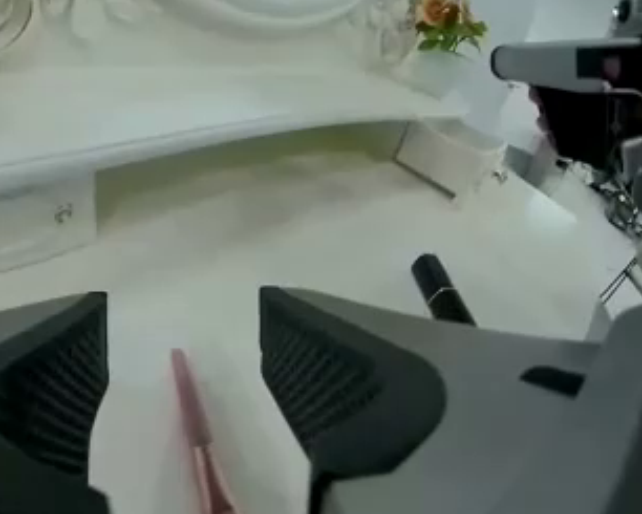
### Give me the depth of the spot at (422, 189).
16.7 inches

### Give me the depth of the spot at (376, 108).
12.4 inches

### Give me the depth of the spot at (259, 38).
10.5 inches

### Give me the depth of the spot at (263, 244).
10.1 inches

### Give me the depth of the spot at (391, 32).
15.9 inches

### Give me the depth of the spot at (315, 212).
12.2 inches

